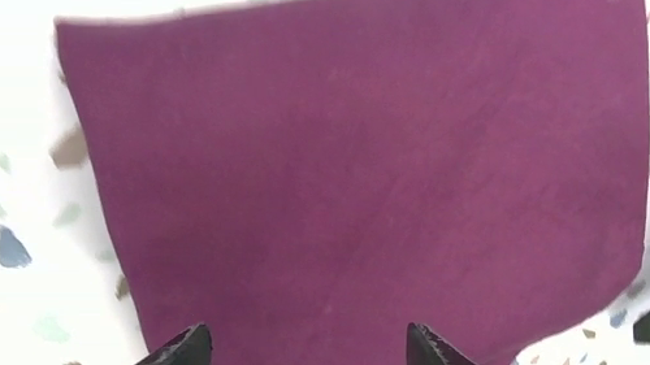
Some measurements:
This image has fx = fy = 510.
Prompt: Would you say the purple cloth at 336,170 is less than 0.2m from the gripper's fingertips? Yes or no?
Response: Yes.

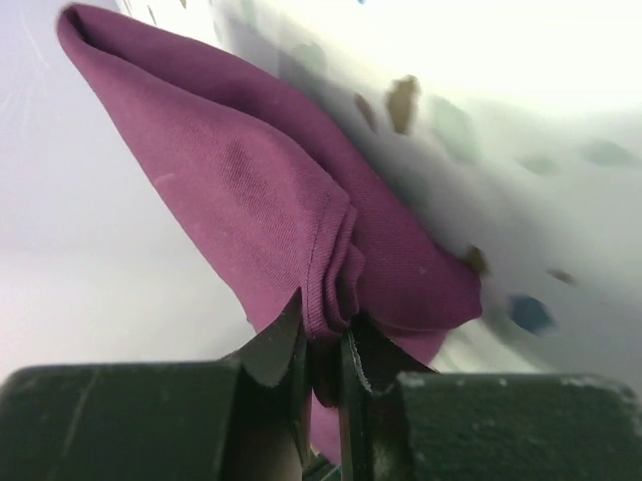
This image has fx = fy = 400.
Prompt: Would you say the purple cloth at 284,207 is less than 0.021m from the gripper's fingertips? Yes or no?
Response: No.

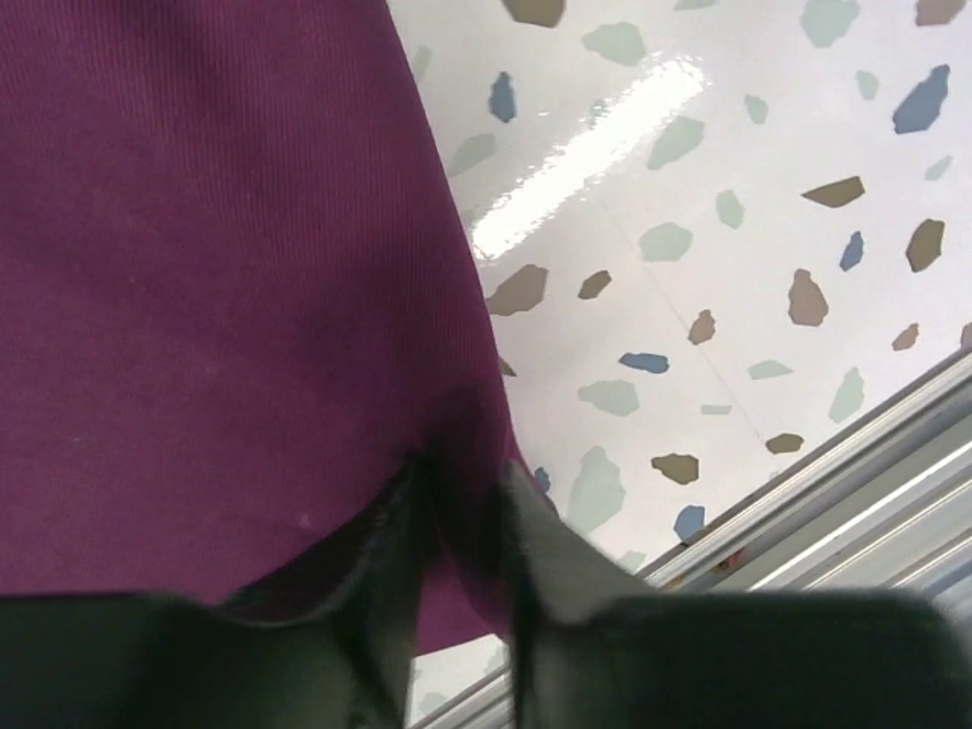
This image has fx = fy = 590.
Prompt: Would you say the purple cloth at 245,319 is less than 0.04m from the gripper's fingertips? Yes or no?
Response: No.

